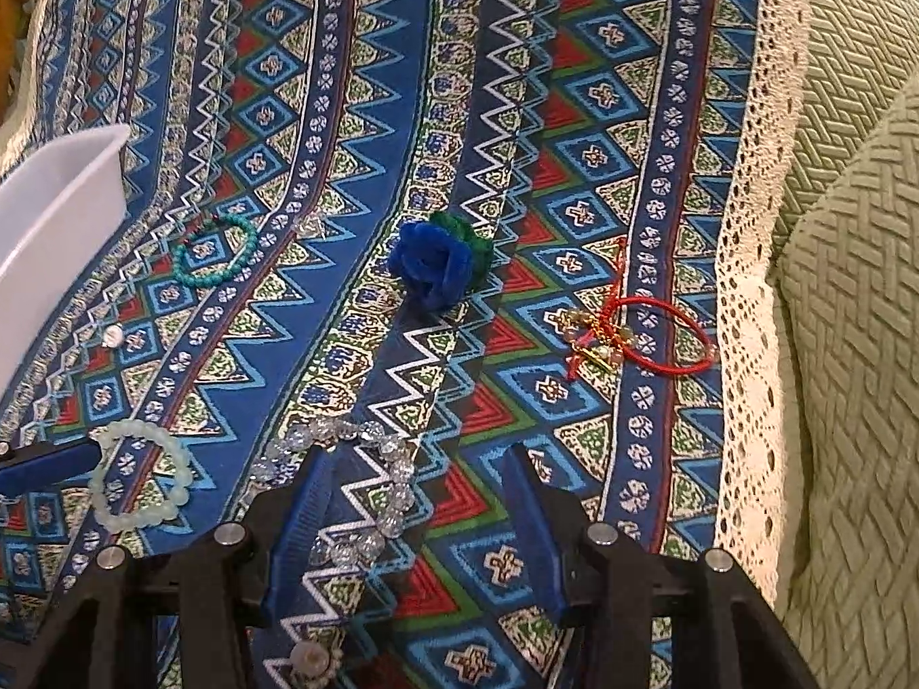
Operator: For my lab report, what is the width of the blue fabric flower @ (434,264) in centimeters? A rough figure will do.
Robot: 3 cm
